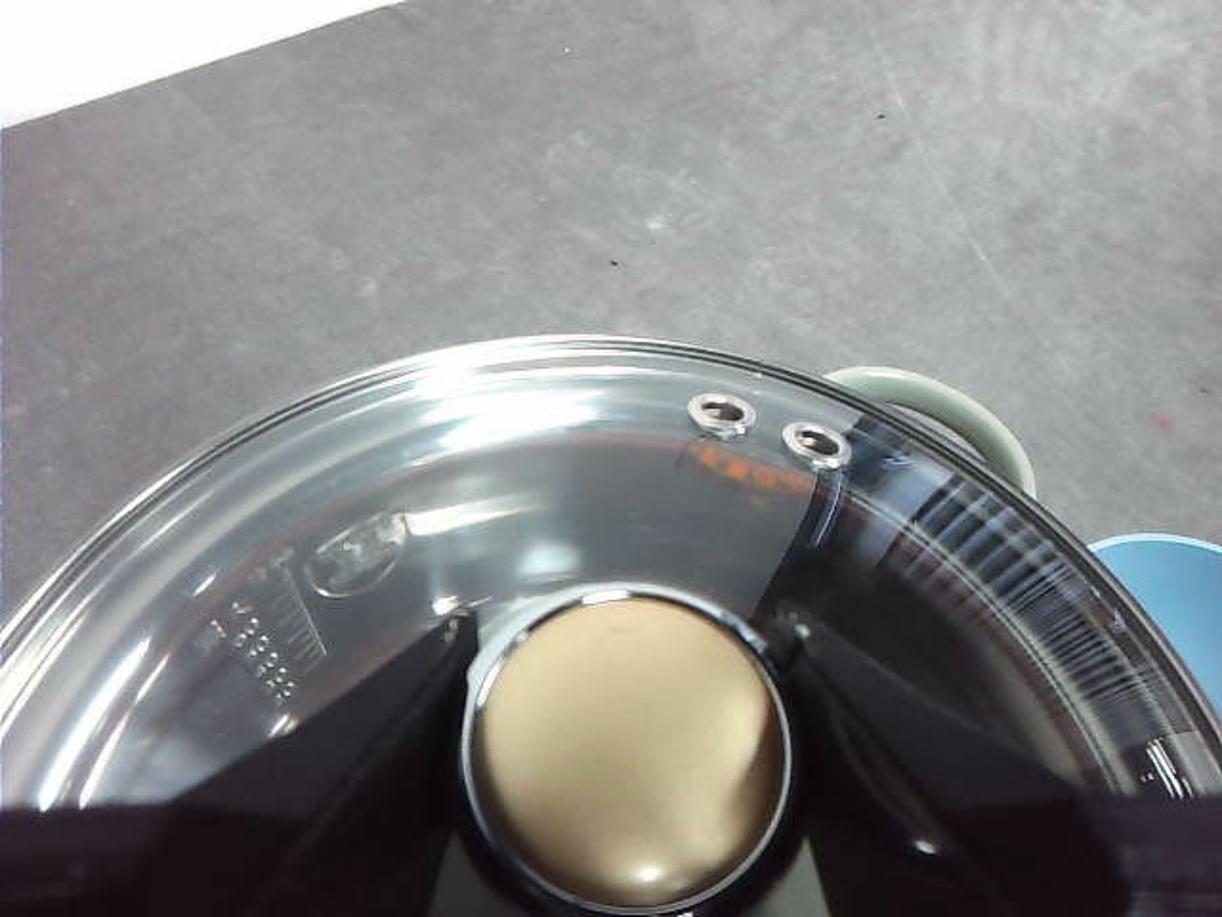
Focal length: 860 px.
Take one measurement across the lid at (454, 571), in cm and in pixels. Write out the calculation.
Actual size: about 19.4 cm
Edges: (54, 576), (1098, 565)
Size in pixels = sqrt((1098 - 54)^2 + (576 - 565)^2) = 1044 px
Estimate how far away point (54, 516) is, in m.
0.348
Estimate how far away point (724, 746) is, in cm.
10.0
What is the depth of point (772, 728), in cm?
10.3
